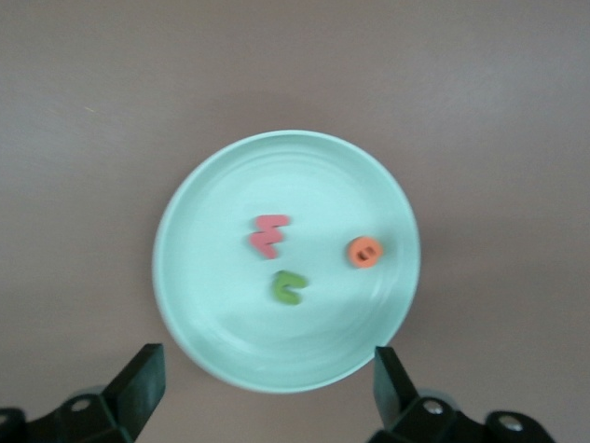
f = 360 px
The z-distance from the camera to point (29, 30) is 9.9 inches.
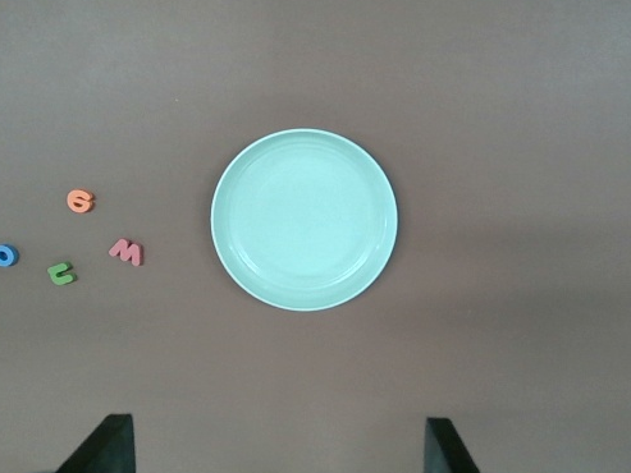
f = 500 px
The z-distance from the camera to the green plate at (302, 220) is 21.7 inches.
